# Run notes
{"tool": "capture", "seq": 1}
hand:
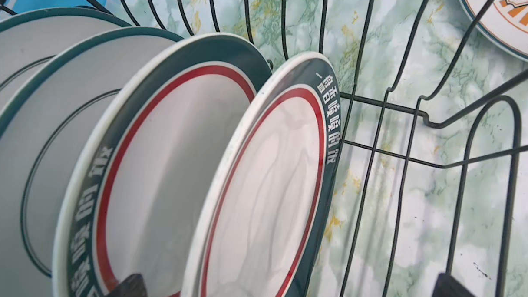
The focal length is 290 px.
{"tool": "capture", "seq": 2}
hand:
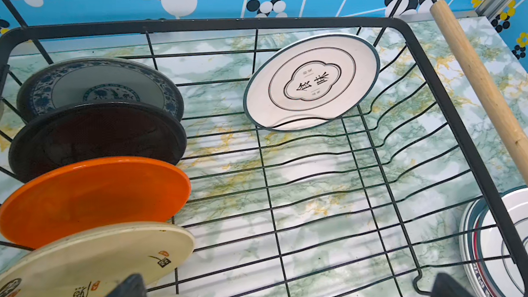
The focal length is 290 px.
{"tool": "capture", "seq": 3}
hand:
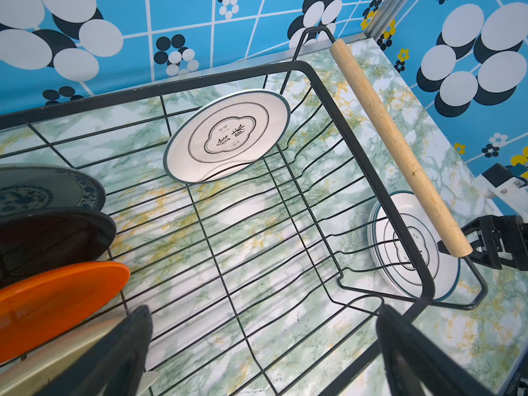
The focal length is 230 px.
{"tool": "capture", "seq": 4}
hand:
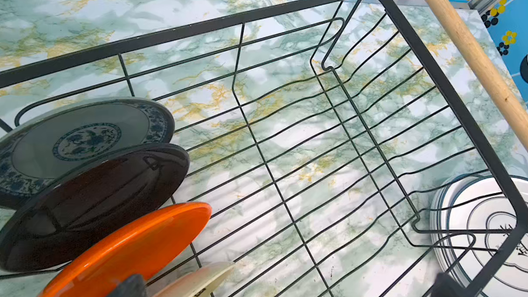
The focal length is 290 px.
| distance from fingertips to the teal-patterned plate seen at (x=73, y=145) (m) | 0.25 |
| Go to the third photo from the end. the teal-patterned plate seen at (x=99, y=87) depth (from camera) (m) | 0.30 |
